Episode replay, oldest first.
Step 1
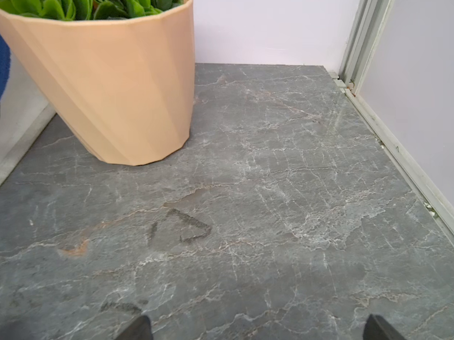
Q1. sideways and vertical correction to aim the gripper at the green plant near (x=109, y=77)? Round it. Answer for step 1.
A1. left: 10 cm; up: 8 cm

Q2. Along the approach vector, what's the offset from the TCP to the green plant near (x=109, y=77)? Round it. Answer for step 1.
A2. around 12 cm

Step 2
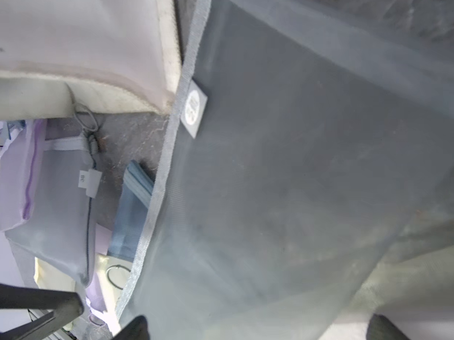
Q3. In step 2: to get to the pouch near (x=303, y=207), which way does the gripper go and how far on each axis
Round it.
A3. right: 2 cm; up: 3 cm; forward: 4 cm

